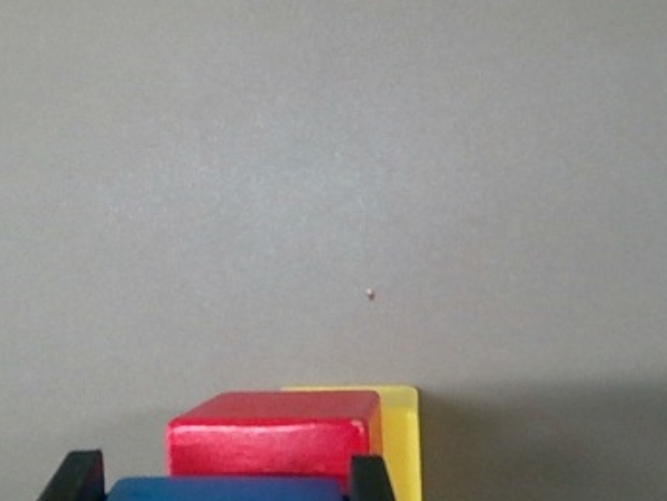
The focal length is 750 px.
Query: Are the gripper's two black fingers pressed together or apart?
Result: Apart
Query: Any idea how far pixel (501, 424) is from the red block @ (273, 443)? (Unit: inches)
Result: 4.7 in.
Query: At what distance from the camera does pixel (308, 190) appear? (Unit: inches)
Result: 11.0 in.
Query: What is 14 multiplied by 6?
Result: 84
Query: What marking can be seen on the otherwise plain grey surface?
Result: There is one tiny reddish-brown speck on it.
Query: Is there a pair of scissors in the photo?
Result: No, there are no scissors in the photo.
